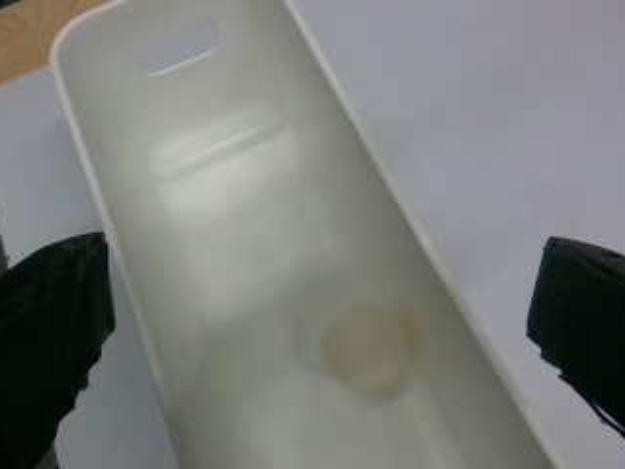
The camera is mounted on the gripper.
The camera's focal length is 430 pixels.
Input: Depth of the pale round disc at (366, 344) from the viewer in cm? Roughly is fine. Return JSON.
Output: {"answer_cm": 22}
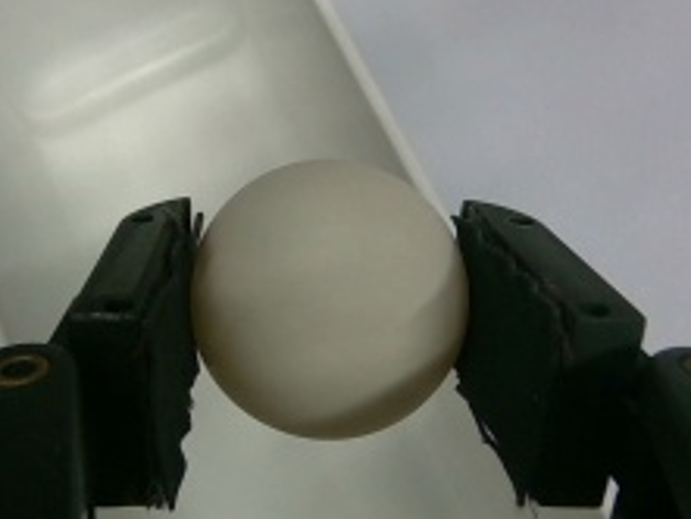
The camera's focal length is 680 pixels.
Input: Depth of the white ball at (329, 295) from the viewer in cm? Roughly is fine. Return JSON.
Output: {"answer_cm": 9}
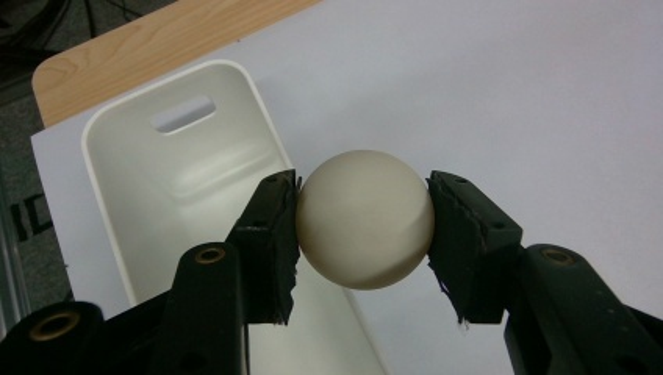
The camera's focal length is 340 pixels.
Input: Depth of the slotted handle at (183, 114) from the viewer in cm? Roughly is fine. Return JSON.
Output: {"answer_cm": 25}
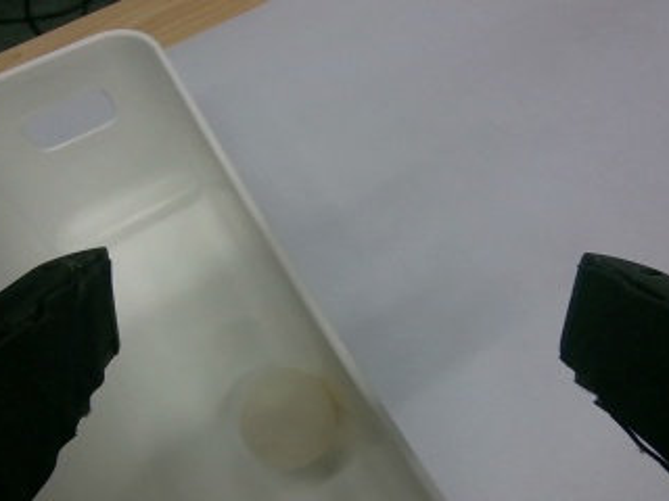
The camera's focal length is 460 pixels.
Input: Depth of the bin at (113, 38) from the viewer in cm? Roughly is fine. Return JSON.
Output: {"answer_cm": 18}
